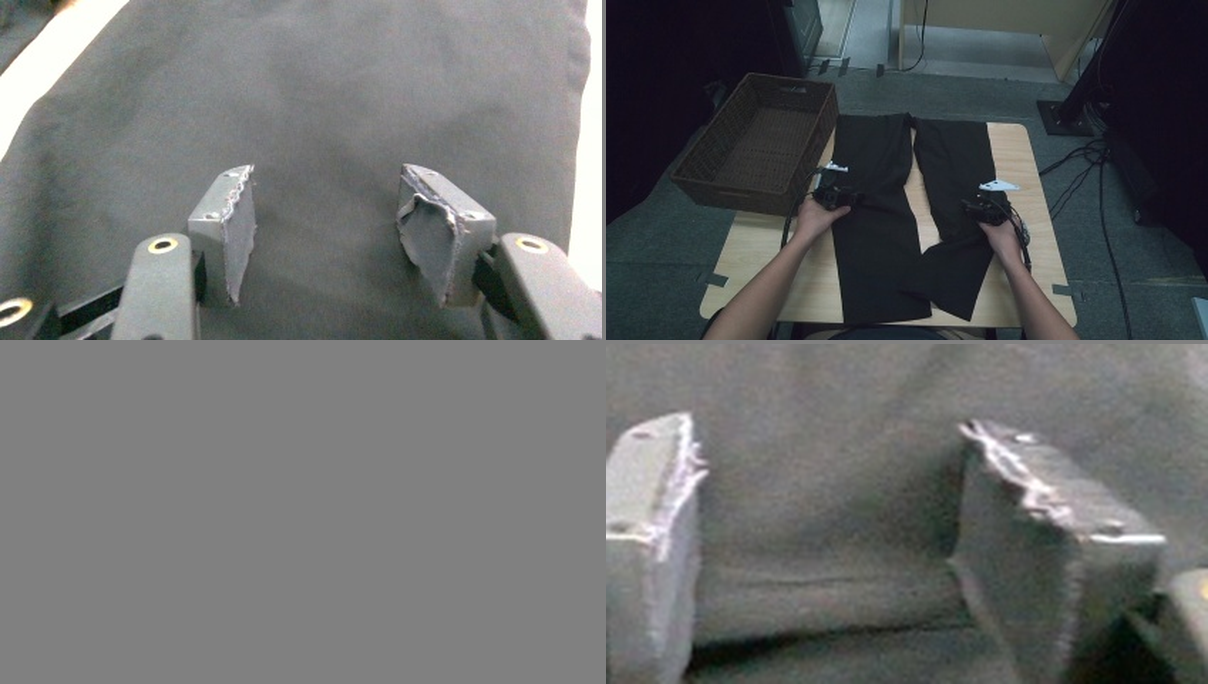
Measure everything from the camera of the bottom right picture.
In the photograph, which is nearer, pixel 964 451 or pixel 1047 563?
pixel 1047 563

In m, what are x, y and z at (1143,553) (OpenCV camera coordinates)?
(0.023, 0.004, 0.080)

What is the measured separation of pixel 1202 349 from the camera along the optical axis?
0.173 meters

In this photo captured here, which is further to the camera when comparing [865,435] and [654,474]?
[865,435]

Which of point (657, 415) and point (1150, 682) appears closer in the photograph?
point (1150, 682)

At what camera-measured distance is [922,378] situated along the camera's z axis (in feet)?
0.457

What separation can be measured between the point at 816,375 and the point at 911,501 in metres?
0.029

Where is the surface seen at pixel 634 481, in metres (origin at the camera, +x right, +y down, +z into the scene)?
(-0.033, -0.004, 0.082)

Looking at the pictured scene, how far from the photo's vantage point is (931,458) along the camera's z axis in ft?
0.435

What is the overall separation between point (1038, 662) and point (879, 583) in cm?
4.3

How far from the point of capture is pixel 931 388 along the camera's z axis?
139 millimetres

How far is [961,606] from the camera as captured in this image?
13.0 cm

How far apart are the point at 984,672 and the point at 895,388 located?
0.053 meters

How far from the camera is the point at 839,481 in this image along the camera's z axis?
0.127 metres

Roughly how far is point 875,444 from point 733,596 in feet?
0.125

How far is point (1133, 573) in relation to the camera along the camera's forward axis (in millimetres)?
81

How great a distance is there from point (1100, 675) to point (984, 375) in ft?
0.244

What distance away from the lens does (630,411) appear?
11.6 cm

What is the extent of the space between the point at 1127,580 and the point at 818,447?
0.208 ft

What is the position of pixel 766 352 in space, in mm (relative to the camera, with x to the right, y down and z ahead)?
(-26, -30, 129)

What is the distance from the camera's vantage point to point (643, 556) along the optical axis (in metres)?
0.071
